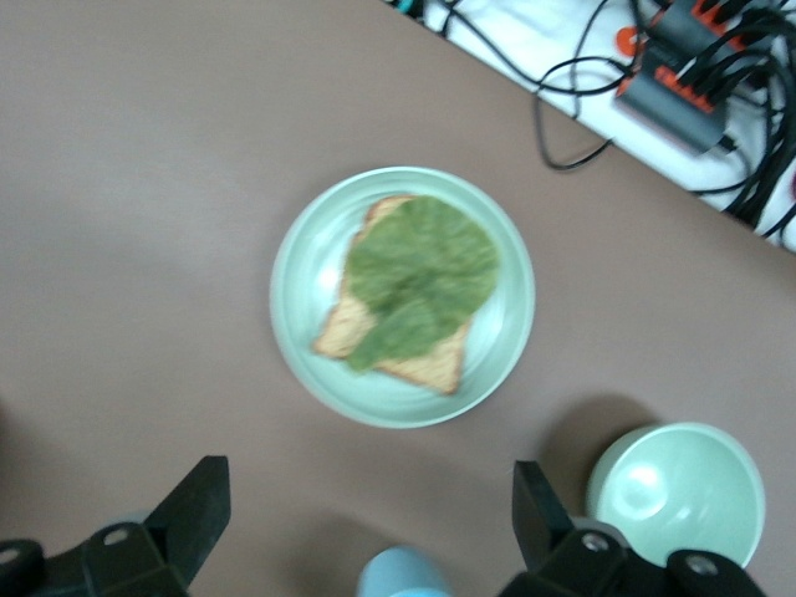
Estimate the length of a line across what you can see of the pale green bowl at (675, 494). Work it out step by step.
Physical size ≈ 13.4 cm
Opposite edges: (586, 494), (764, 494)
Apparent size = 764 - 586 = 178 px
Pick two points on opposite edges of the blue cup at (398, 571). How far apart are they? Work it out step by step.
Physical size ≈ 6.1 cm
Opposite edges: (362, 571), (439, 571)
Apparent size = 439 - 362 = 77 px
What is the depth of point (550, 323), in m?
0.410
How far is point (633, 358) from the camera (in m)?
0.419
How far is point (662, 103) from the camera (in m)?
0.407
